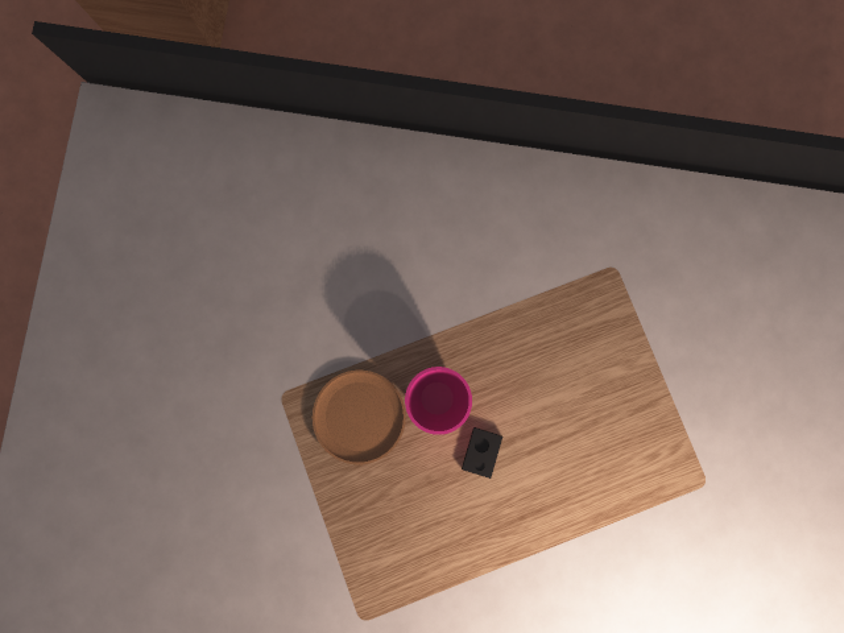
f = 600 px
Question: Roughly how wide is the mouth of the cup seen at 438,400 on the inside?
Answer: Approx. 8.6cm

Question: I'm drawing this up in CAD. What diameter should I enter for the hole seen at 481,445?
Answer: Approx. 2.2cm

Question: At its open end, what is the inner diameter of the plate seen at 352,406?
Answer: Approx. 13.7cm

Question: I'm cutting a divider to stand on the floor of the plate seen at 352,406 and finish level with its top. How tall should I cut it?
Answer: Approx. 0.9cm

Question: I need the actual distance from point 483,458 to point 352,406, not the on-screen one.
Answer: Approx. 21.6cm

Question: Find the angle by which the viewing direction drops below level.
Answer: Approx. 84 deg

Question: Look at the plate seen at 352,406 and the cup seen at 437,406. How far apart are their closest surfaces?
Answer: Approx. 1.7cm

